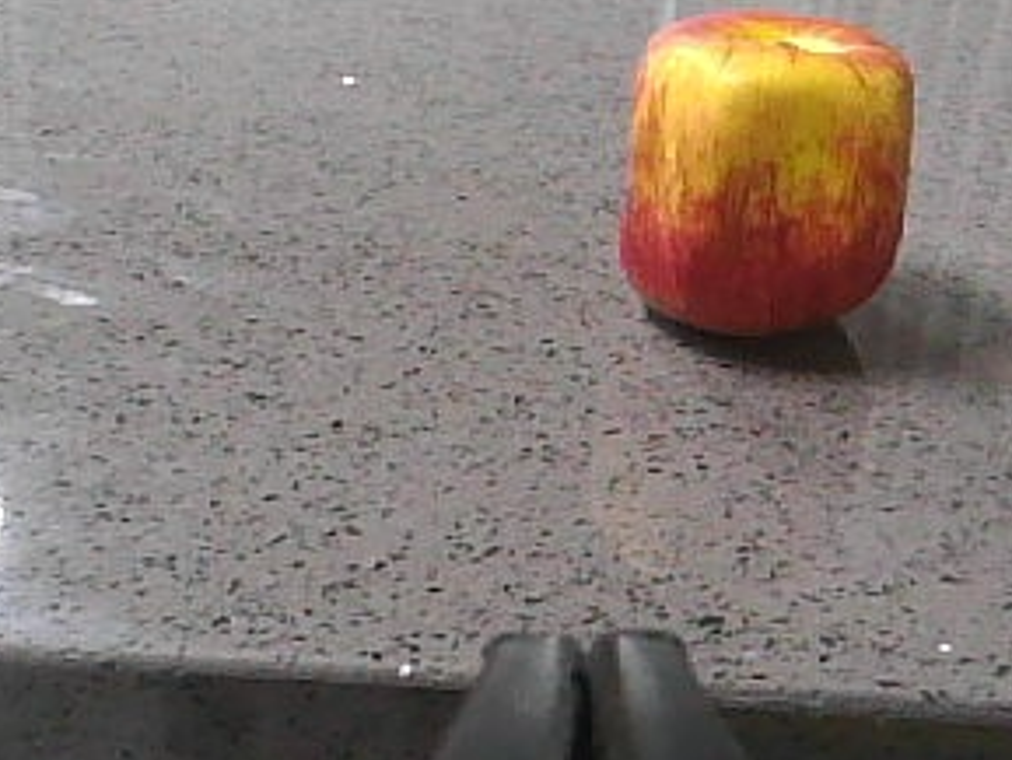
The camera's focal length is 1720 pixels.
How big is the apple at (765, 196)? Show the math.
Physical span ≈ 7.6 cm
Opposite edges: (753, 339), (782, 15)
Span in the image = √((782 - 753)² + (339 - 15)²) = 325 px
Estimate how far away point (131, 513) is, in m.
0.309
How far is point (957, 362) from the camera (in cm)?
39.3
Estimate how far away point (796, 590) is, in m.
0.307
